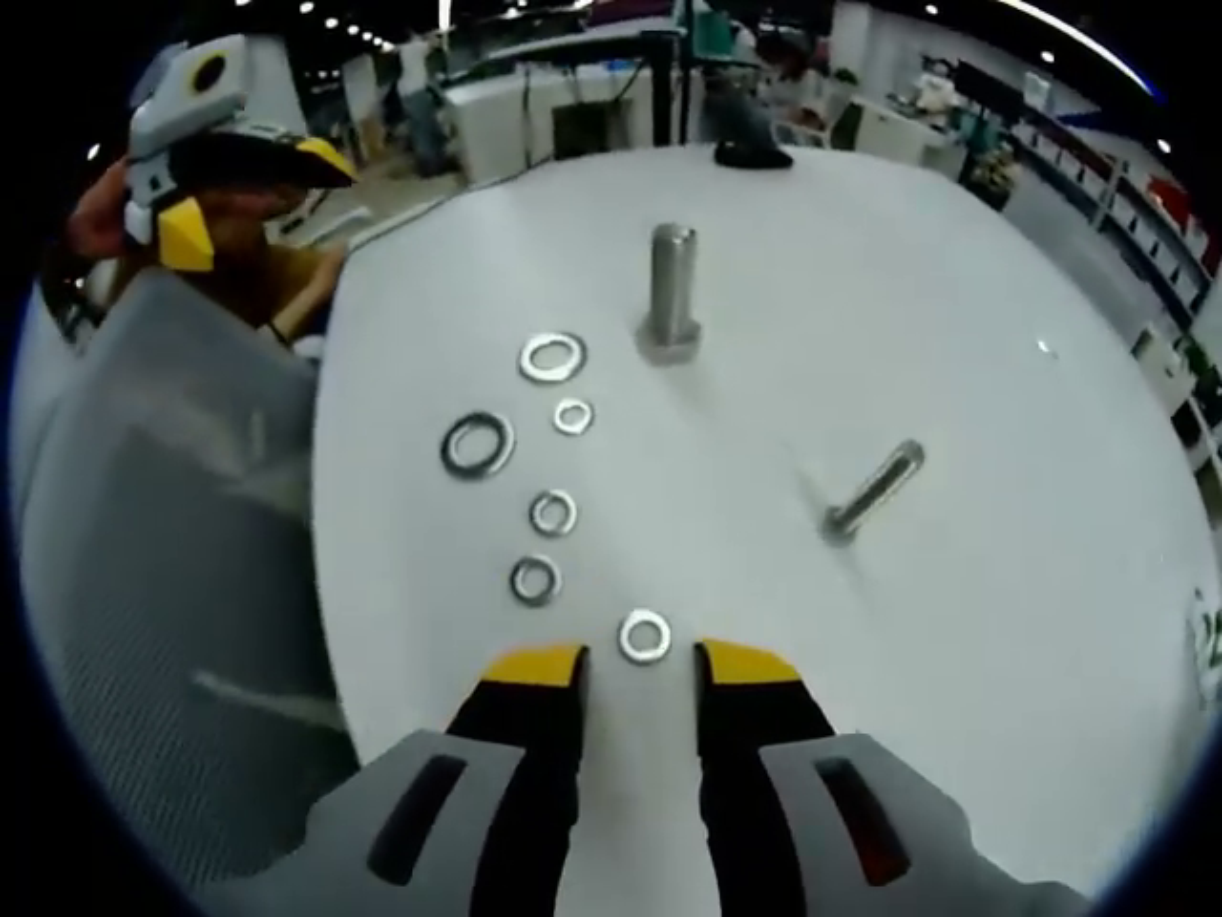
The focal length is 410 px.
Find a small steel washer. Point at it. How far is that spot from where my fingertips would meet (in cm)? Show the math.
Where the fingertips would meet: at (635, 653), depth ≈ 12.5 cm
Small steel washer: at (648, 637), depth ≈ 13.2 cm
Forward = object depth - fingertip depth = 13.2 - 12.5 = 0.7 cm
Right of the fingertips ≈ 0.5 cm
Down from the fingertips ≈ -0.3 cm
Distance = √(forward² + right² + down²) = √(0.7² + 0.5² + (-0.3)²) = 0.9 cm
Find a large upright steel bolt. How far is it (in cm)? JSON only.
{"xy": [669, 287], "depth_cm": 16.2}
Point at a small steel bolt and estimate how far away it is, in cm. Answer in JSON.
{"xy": [877, 490], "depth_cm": 11.5}
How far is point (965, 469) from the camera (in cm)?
15.9
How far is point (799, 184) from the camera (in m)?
0.34
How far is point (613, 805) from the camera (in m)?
0.10
